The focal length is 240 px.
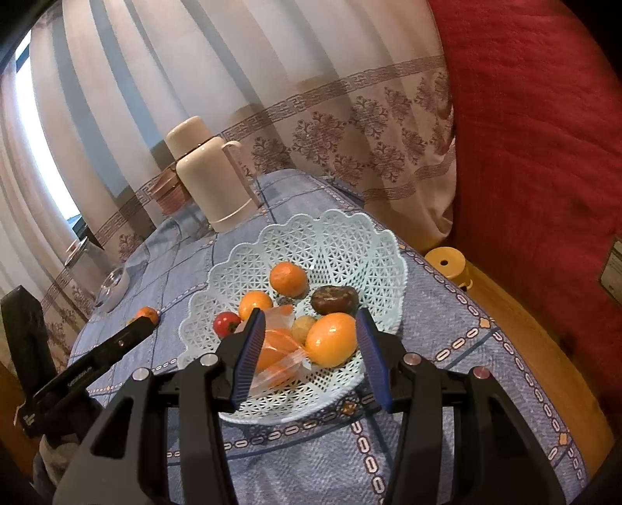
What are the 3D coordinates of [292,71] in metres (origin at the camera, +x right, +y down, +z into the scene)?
(-0.044, -0.500, 0.514)

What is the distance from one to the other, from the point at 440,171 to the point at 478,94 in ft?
1.19

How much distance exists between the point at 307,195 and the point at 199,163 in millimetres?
220

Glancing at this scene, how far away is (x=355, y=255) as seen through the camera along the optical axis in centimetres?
23.3

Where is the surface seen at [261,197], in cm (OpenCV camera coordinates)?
(-10.6, -12.7, 52.0)

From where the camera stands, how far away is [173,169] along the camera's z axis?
1.422 feet

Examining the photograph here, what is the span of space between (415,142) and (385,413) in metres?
0.84

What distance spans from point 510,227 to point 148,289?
114.3 centimetres

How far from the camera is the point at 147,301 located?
1.311 feet

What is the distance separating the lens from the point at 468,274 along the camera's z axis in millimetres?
870

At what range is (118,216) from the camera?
1.949 feet

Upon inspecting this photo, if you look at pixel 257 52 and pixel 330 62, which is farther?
pixel 330 62

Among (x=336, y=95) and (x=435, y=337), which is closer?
(x=435, y=337)

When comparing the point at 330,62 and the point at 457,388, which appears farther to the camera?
the point at 330,62

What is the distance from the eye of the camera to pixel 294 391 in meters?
0.17

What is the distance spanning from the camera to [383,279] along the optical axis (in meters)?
0.19

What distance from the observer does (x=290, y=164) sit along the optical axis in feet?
2.29
